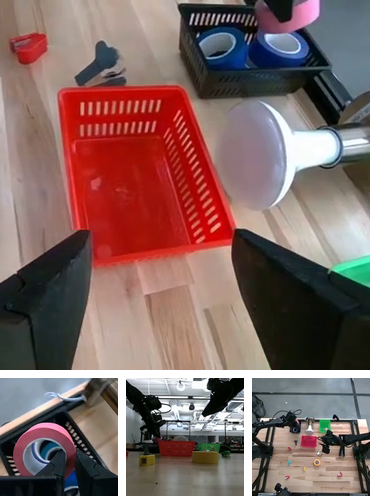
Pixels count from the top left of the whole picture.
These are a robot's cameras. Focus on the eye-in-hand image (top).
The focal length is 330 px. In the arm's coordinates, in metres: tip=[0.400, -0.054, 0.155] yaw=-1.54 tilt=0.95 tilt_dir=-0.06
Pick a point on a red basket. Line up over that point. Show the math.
Red basket: at (140, 176)
Going straight down, the gripper lands at: (121, 333)
Gap right in the image ≈ 0.013 m
Gap up in the image ≈ 0.137 m
Image right, in the arm's axes = (cos(yaw), sin(yaw)) = (cos(-1.54), sin(-1.54)) = (0.031, -1.000)
Image up, in the arm's axes = (-sin(yaw), cos(yaw)) = (1.000, 0.031)
Move = gap right × image right + gap up × image up = 0.013 × (0.031, -1.000) + 0.137 × (1.000, 0.031) = (0.137, -0.009) m
New position = tip + move = (0.400, -0.054) + (0.137, -0.009) = (0.537, -0.063) m
Length of the move = √(0.137² + (-0.009)²) = 0.137 m
Already lined up (within 0.02 m)? 0.137 ≥ 0.02, so no
